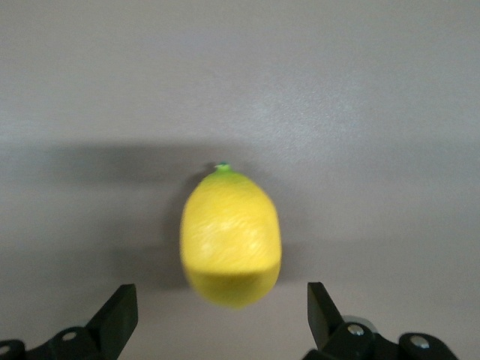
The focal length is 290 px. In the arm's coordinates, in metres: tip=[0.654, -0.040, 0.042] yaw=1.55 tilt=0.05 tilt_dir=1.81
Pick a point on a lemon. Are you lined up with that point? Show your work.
Lemon: pixel (230, 247)
Where the gripper would land: (222, 286)
Gap right in the image ≈ 0.004 m
Gap up in the image ≈ 0.028 m
Image right, in the arm's axes = (cos(yaw), sin(yaw)) = (cos(1.55), sin(1.55)) = (0.021, 1.000)
Image up, in the arm's axes = (-sin(yaw), cos(yaw)) = (-1.000, 0.021)
Move = gap right × image right + gap up × image up = 0.004 × (0.021, 1.000) + 0.028 × (-1.000, 0.021) = (-0.028, 0.005) m
Goal = tip + move = (0.654, -0.040) + (-0.028, 0.005) = (0.626, -0.035) m
Distance to move = √((-0.028)² + 0.005²) = 0.028 m
Lined up (within 0.02 m)? 0.028 ≥ 0.02, so no
